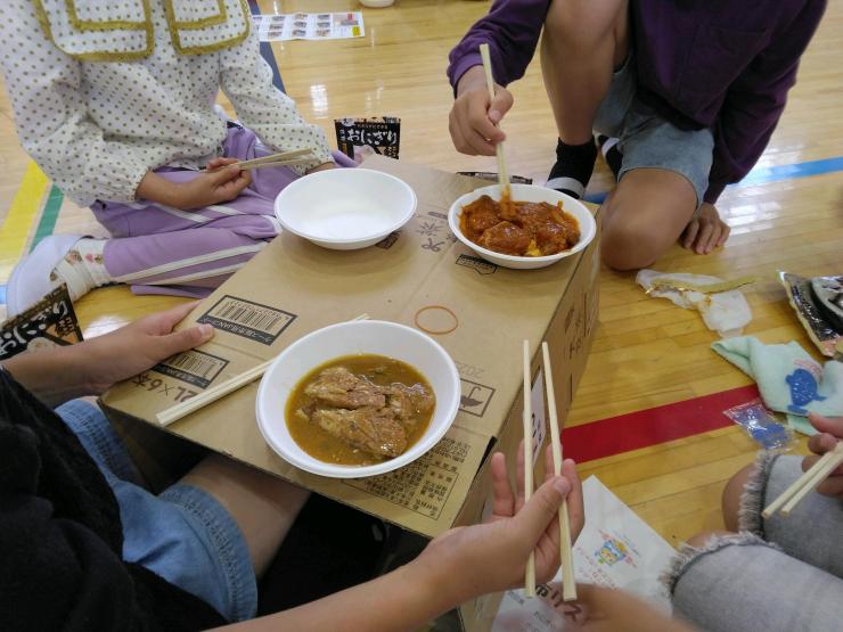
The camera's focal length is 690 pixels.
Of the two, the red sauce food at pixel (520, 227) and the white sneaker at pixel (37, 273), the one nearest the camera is the red sauce food.
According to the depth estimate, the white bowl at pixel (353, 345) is 59.1 centimeters from the camera.
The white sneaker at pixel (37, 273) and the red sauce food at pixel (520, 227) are 64.2 centimeters apart.
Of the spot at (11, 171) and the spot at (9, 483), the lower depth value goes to the spot at (9, 483).
